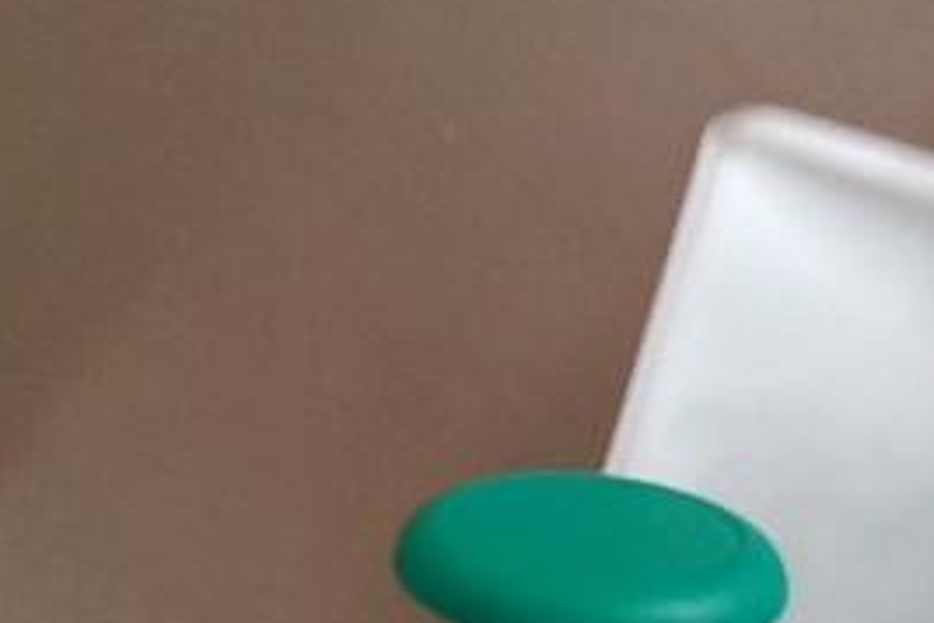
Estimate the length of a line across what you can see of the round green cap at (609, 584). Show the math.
Actual size: about 3.9 cm
Opposite edges: (407, 584), (785, 584)
Apparent size = 785 - 407 = 378 px
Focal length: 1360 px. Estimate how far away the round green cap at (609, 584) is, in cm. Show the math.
Distance = focal length * actual size / apparent size = 1360 * 3.9 / 378 = 14.0 cm
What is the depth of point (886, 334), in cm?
23.1
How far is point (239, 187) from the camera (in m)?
0.322
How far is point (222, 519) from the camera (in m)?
0.341
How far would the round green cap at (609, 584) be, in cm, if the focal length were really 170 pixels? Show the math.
Distance = focal length * actual size / apparent size = 170 * 3.9 / 378 = 1.8 cm
